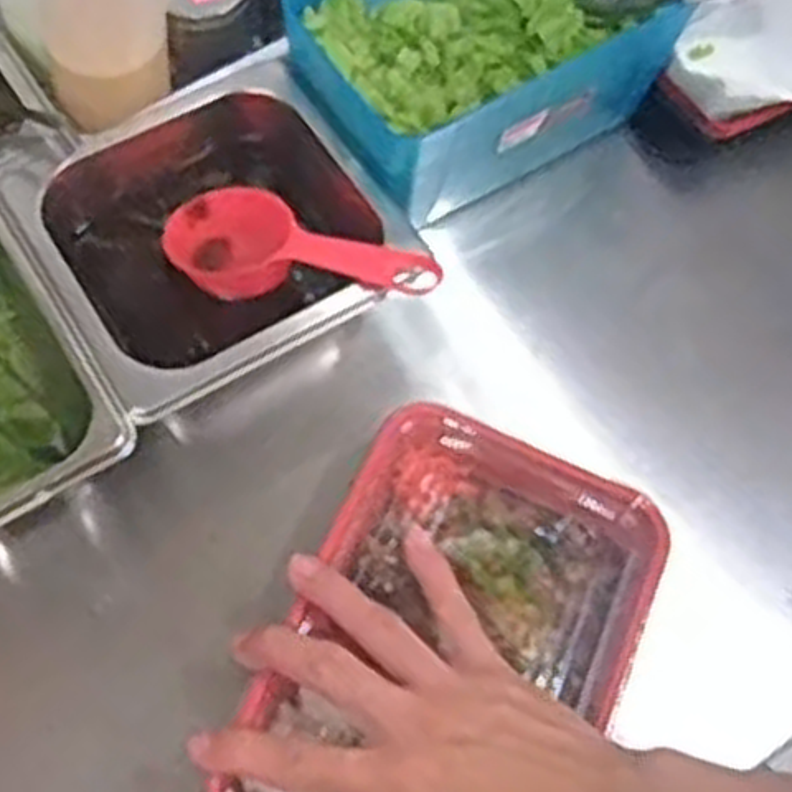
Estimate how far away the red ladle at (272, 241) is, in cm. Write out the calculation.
Opposite edges: (163, 253), (431, 255)
True size ~ 13.9 cm
Apparent size = sqrt((431 - 163)**2 + (255 - 253)**2) = 268 px
Focal length ~ 1220 px
Distance from the camera = focal length * true size / apparent size = 1220 * 13.9 / 268 = 63.3 cm
